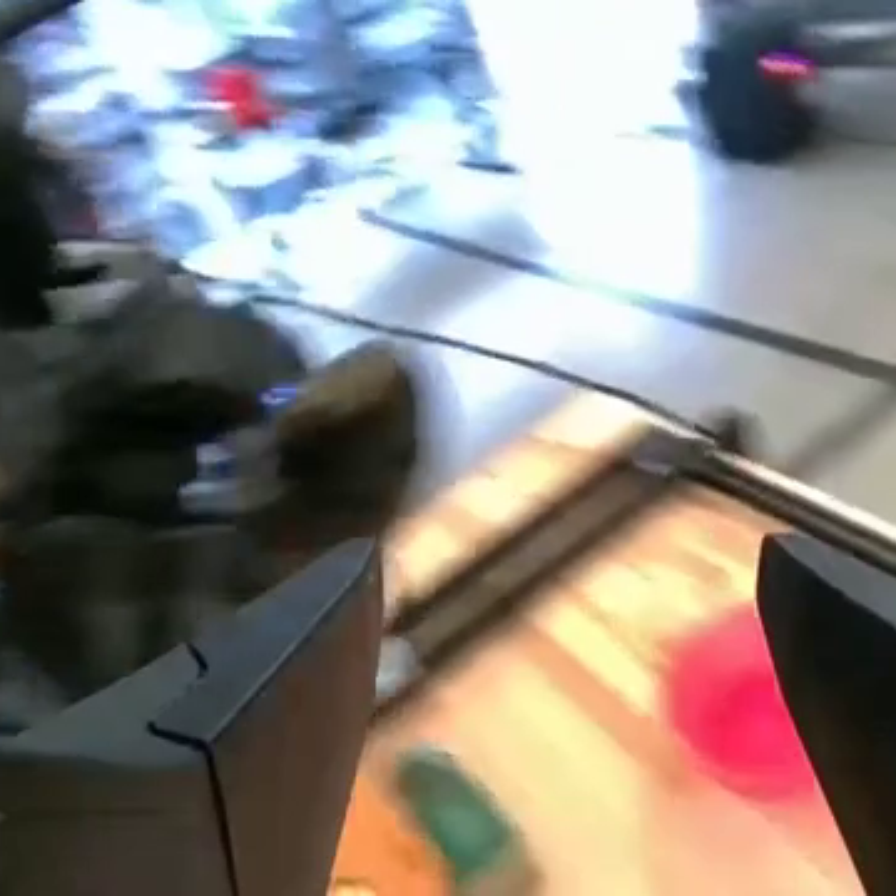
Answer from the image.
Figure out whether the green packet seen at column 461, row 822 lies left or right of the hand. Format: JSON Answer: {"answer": "left"}
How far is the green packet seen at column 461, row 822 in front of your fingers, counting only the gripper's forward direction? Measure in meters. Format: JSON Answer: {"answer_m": 0.260}
